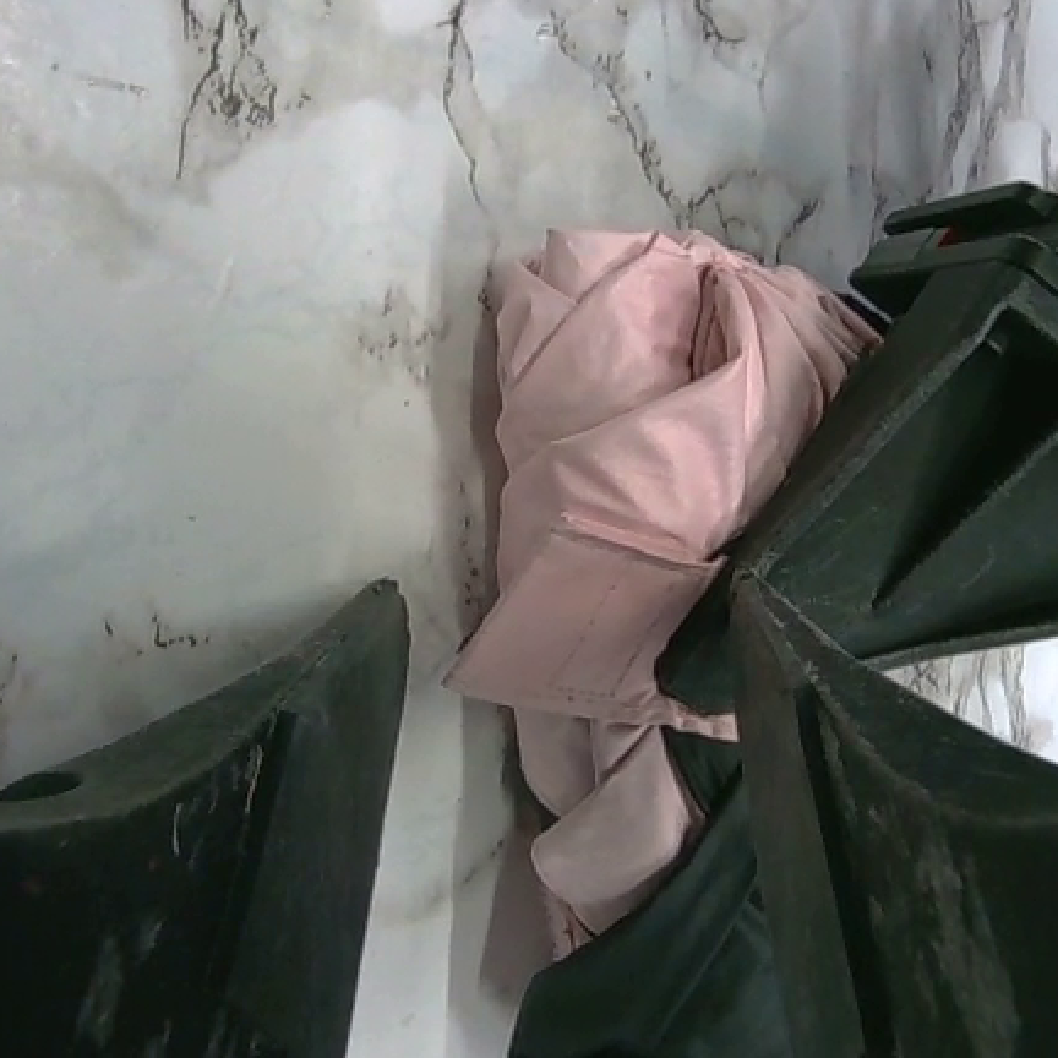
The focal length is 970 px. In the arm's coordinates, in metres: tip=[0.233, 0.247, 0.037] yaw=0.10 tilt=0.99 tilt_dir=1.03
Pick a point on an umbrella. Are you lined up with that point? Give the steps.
Umbrella: pixel (637, 407)
Where the gripper would land if it went straight down: (567, 602)
Gap right in the picture ≈ 0.004 m
Gap up in the picture ≈ 0.030 m
Picture right, in the arm's axes = (cos(yaw), sin(yaw)) = (cos(0.10), sin(0.10)) = (0.995, 0.100)
Picture up, in the arm's axes = (-sin(yaw), cos(yaw)) = (-0.100, 0.995)
Move = gap right × picture right + gap up × picture up = 0.004 × (0.995, 0.100) + 0.030 × (-0.100, 0.995) = (0.001, 0.030) m
New position = tip + move = (0.233, 0.247) + (0.001, 0.030) = (0.234, 0.277) m
Length of the move = √(0.001² + 0.030²) = 0.030 m
Lined up (within 0.02 m)? 0.030 ≥ 0.02, so no
